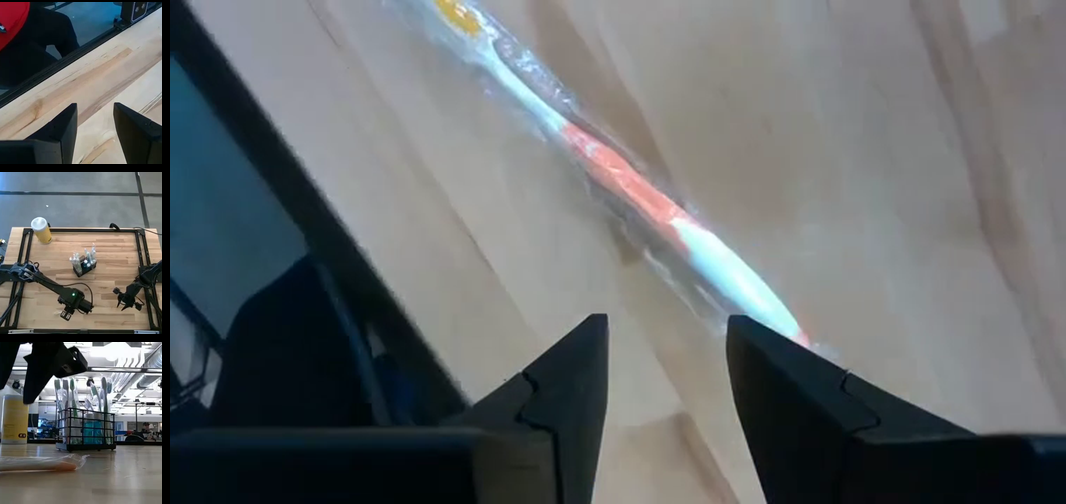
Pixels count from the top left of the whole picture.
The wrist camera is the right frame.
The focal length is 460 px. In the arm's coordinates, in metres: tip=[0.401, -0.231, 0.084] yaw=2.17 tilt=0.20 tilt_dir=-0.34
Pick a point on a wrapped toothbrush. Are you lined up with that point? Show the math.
Wrapped toothbrush: at (632, 196)
Going straight down, the gripper lands at: (679, 223)
Error right in the image: about -0.018 m
Error up in the image: about 0.009 m
Image right, in the arm's axes = (cos(yaw), sin(yaw)) = (cos(2.17), sin(2.17)) = (-0.564, 0.826)
Image up, in the arm's axes = (-sin(yaw), cos(yaw)) = (-0.826, -0.564)
Move = error right * image right + error up * image up = -0.018 * (-0.564, 0.826) + 0.009 * (-0.826, -0.564) = (0.003, -0.020) m
Goal = tip + move = (0.401, -0.231) + (0.003, -0.020) = (0.404, -0.251) m
Length of the move = sqrt(0.003^2 + (-0.020)^2) = 0.02022 m
Lined up (within 0.02 m)? 0.02022 >= 0.02, so no
